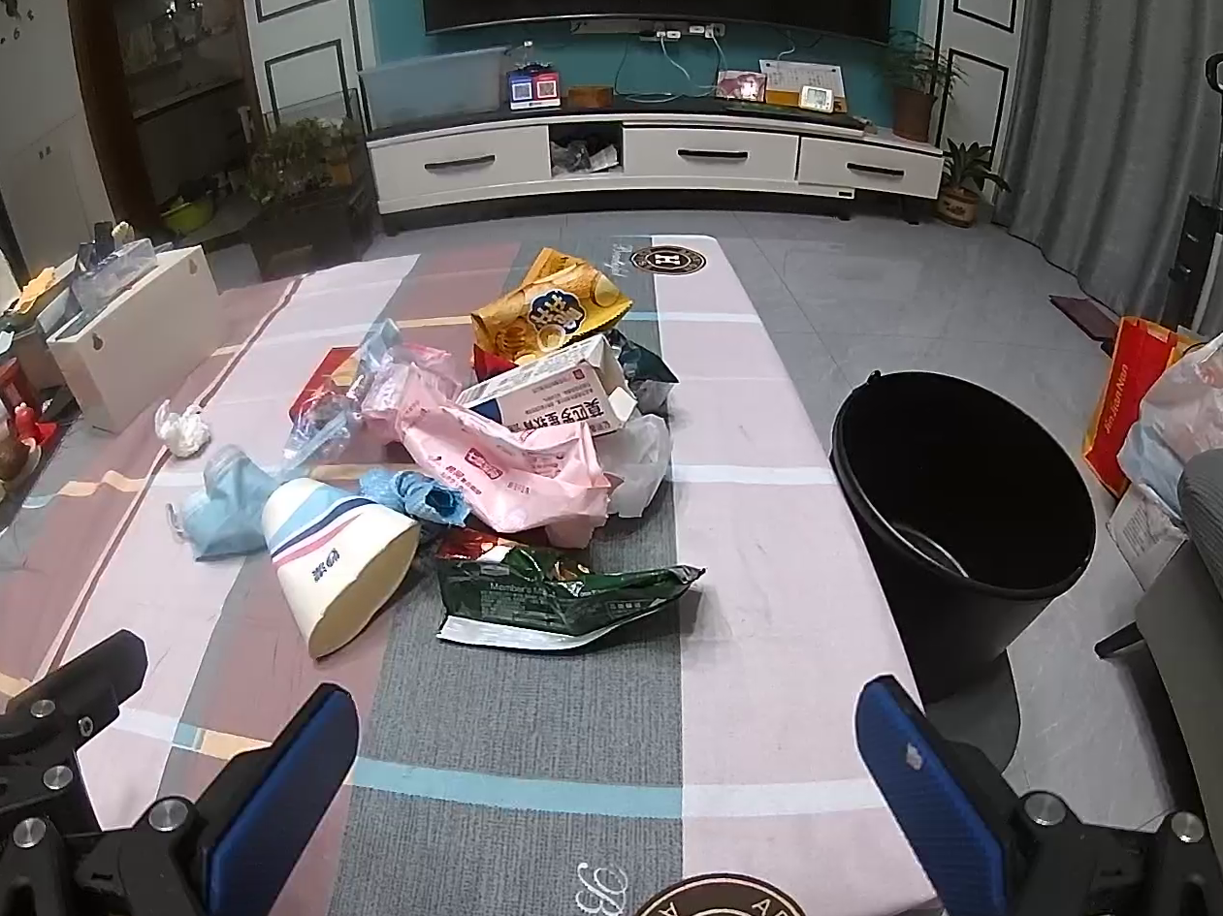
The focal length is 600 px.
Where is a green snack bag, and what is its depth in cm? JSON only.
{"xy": [513, 596], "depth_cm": 29.8}
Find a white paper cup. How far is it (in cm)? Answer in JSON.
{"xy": [340, 552], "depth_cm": 29.1}
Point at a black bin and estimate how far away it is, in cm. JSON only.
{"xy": [971, 509], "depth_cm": 46.4}
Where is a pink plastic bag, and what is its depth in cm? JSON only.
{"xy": [540, 478], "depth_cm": 28.3}
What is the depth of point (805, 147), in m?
1.693
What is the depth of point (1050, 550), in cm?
37.6
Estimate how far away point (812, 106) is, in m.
1.722
